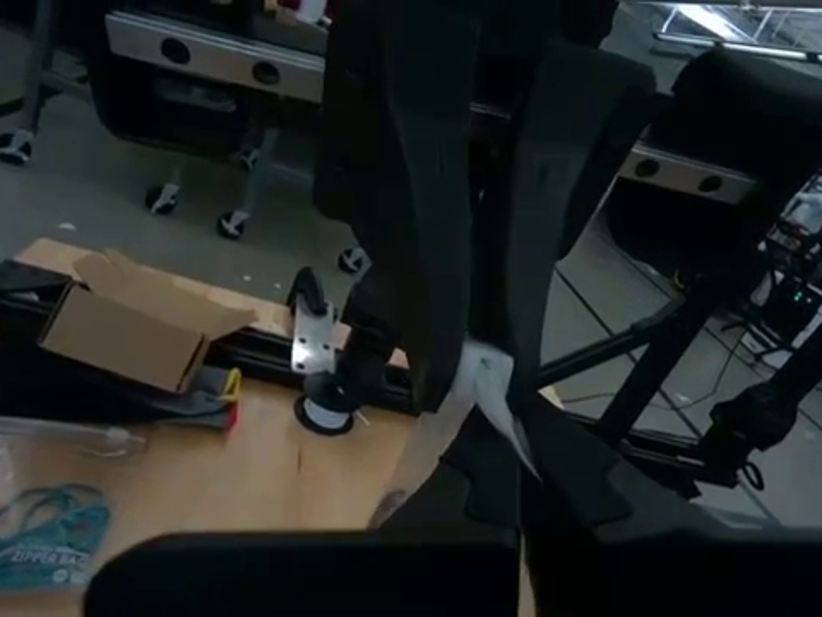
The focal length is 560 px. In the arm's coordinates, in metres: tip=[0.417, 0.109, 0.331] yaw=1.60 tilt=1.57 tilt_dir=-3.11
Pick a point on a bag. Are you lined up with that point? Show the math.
Bag: pixel (12, 477)
Going straight down, the gripper lands at: (515, 410)
Gap right in the picture ≈ -0.234 m
Gap up in the picture ≈ 0.232 m, after correcting for the viewing angle (in raw pixels, the point is below the landing spot)
Picture right, in the arm's axes = (cos(yaw), sin(yaw)) = (cos(1.60), sin(1.60)) = (-0.029, 1.000)
Picture up, in the arm's axes = (-sin(yaw), cos(yaw)) = (-1.000, -0.029)
Move = gap right × picture right + gap up × picture up = -0.234 × (-0.029, 1.000) + 0.232 × (-1.000, -0.029) = (-0.225, -0.241) m
New position = tip + move = (0.417, 0.109) + (-0.225, -0.241) = (0.192, -0.132) m
Length of the move = √((-0.225)² + (-0.241)²) = 0.330 m
Lined up (within 0.02 m)? 0.330 ≥ 0.02, so no
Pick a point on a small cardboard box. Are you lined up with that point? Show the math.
Small cardboard box: pixel (136, 326)
Going straight down, the gripper lands at: (515, 410)
Gap right in the picture ≈ -0.207 m
Gap up in the picture ≈ 0.302 m
Picture right, in the arm's axes = (cos(yaw), sin(yaw)) = (cos(1.60), sin(1.60)) = (-0.029, 1.000)
Picture up, in the arm's axes = (-sin(yaw), cos(yaw)) = (-1.000, -0.029)
Move = gap right × picture right + gap up × picture up = -0.207 × (-0.029, 1.000) + 0.302 × (-1.000, -0.029) = (-0.296, -0.216) m
New position = tip + move = (0.417, 0.109) + (-0.296, -0.216) = (0.121, -0.107) m
Length of the move = √((-0.296)² + (-0.216)²) = 0.366 m
Lined up (within 0.02 m)? 0.366 ≥ 0.02, so no
